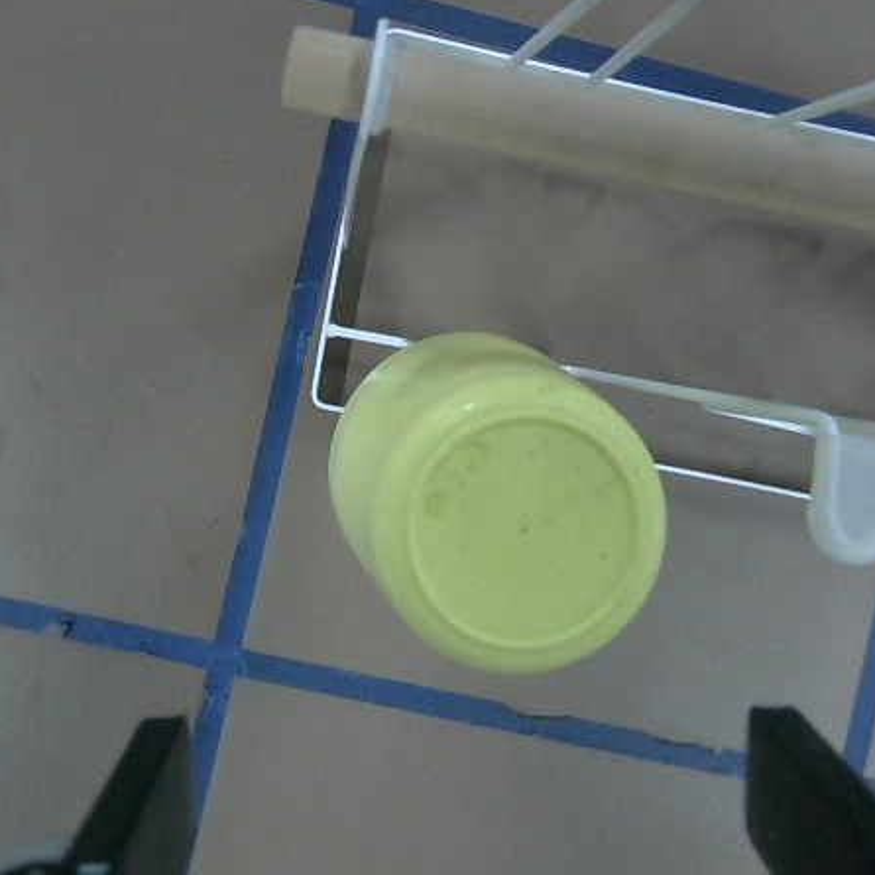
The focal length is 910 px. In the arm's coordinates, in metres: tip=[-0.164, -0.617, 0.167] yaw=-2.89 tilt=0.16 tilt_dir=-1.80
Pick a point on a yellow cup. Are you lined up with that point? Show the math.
Yellow cup: at (498, 496)
Spot straight below the gripper: (397, 577)
Gap right in the image ≈ 0.009 m
Gap up in the image ≈ 0.041 m
Image right, in the arm's axes = (cos(yaw), sin(yaw)) = (cos(-2.89), sin(-2.89)) = (-0.969, -0.249)
Image up, in the arm's axes = (-sin(yaw), cos(yaw)) = (0.249, -0.969)
Move = gap right × image right + gap up × image up = 0.009 × (-0.969, -0.249) + 0.041 × (0.249, -0.969) = (0.001, -0.042) m
New position = tip + move = (-0.164, -0.617) + (0.001, -0.042) = (-0.163, -0.659) m
Length of the move = √(0.001² + (-0.042)²) = 0.042 m
Lined up (within 0.02 m)? 0.042 ≥ 0.02, so no
